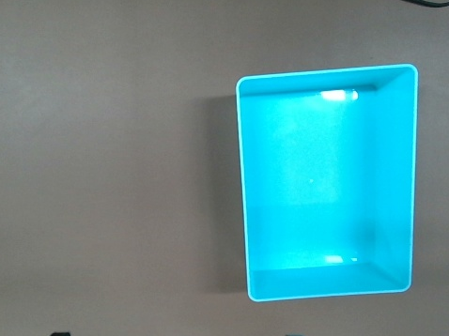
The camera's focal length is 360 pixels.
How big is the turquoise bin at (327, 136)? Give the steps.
Physical size ≈ 31.4 cm
Edges: (326, 70), (339, 294)
Apparent size = √((339 − 326)² + (294 − 70)²) = 224 px
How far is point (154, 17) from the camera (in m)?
0.560
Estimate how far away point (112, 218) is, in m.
0.620
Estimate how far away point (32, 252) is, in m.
0.634
